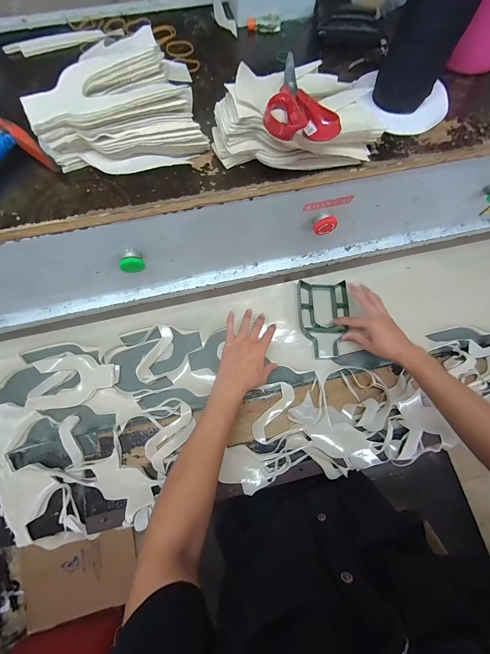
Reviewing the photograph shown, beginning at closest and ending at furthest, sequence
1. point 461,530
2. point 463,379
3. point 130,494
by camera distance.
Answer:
point 130,494
point 463,379
point 461,530

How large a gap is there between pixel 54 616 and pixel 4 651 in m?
0.29

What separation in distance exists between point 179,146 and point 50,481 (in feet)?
2.21

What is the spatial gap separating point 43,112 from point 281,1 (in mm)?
426

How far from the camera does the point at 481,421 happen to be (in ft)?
1.34

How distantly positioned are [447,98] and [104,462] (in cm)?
85.7

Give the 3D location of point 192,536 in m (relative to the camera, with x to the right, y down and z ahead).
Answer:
(-0.067, 0.265, 0.332)

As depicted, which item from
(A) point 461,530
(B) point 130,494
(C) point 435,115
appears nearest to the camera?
(C) point 435,115

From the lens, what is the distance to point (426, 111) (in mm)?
379

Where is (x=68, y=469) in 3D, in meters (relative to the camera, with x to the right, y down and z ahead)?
(-0.371, 0.299, 0.549)

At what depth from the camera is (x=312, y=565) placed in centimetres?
26.1

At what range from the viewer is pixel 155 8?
18.31 inches

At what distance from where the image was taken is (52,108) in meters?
0.30

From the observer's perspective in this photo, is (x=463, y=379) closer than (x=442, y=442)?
No

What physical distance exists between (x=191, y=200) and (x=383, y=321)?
42.9cm

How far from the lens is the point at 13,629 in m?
1.36

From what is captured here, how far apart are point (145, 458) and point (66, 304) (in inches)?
14.10

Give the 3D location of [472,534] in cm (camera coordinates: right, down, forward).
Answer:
(114.6, 104.6, 131.9)

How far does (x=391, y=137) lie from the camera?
36.6 cm

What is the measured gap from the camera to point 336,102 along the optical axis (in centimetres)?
32.4

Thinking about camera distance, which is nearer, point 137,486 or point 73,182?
point 73,182

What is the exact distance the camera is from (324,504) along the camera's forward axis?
0.37 metres

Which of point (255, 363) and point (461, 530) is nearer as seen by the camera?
point (255, 363)
